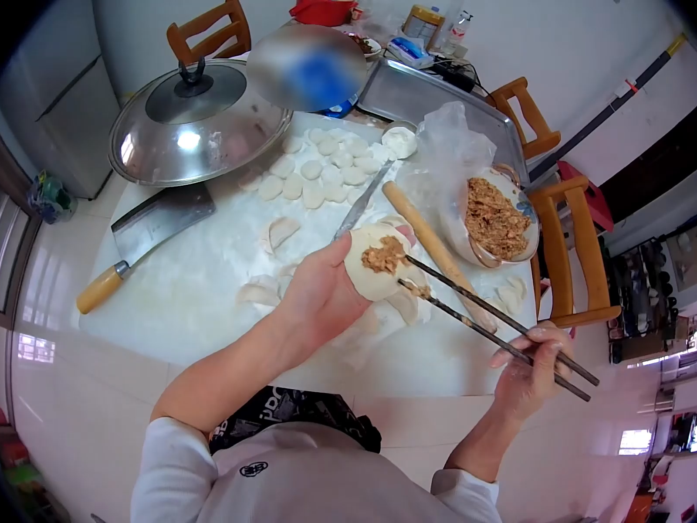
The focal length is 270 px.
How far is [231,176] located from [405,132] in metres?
0.314

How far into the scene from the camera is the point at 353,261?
272mm

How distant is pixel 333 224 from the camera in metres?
0.377

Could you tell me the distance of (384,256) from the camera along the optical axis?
25.4 centimetres

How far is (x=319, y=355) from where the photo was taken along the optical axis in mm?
309

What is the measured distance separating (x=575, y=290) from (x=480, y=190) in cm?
151.6

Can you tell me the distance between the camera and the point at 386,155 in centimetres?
45.3

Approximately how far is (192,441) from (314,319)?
190mm

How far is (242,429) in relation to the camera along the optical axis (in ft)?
1.324

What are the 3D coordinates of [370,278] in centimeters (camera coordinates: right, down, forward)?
(2.1, 1.7, 26.3)

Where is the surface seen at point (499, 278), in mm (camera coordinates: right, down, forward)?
(264, 27, 416)

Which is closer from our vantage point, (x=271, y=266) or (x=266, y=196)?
(x=271, y=266)

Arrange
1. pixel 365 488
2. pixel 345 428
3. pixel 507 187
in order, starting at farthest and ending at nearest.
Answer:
pixel 345 428, pixel 507 187, pixel 365 488

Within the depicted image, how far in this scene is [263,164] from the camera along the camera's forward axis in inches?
15.32

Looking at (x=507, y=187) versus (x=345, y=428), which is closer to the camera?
(x=507, y=187)

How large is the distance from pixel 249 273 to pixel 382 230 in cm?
17.7

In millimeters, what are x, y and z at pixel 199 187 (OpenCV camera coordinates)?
(-228, -116, 354)

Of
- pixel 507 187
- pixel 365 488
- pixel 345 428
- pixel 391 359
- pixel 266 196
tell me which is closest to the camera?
pixel 365 488

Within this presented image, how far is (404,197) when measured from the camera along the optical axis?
0.394m

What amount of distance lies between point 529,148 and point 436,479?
93.3 centimetres

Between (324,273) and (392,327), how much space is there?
0.157m

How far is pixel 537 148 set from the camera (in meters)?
0.665

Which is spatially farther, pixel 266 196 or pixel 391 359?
pixel 266 196
